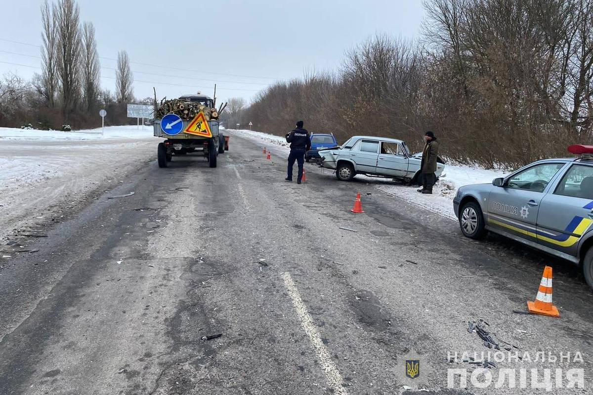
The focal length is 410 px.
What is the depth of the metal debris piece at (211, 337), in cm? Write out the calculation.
Edges: (201, 339), (222, 335)
True size ≈ 18.9 cm
Size in pixels = √((222 - 201)² + (339 - 335)²) = 21 px
Distance = focal length · true size / size in pixels = 410 · 18.9 / 21 = 369.0 cm
